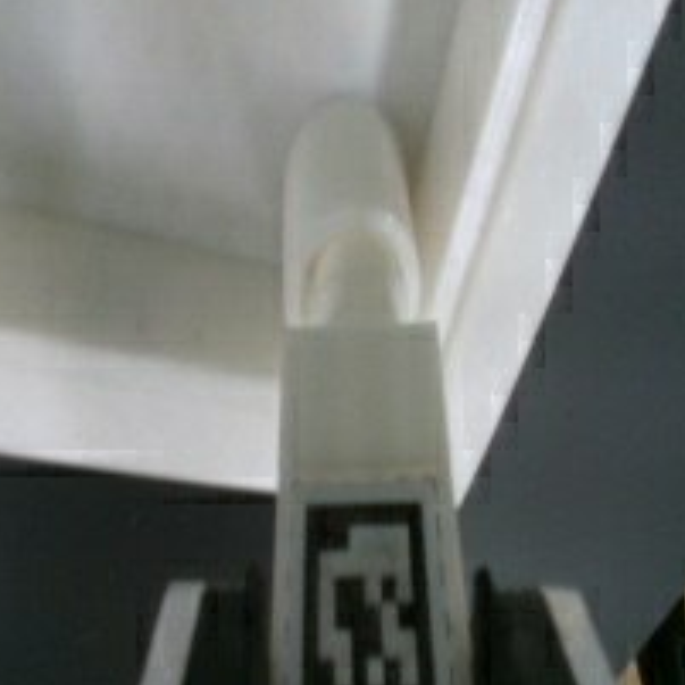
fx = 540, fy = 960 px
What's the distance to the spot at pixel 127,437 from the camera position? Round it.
15 cm, roughly.

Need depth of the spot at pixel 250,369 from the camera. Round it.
Roughly 14 cm from the viewpoint.

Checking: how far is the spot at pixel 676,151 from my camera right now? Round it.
Roughly 16 cm from the viewpoint.

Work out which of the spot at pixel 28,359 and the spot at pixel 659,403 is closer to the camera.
Should be the spot at pixel 28,359.

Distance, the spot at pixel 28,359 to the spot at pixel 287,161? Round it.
I get 7 cm.

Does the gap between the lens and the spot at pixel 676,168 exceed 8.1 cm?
Yes.

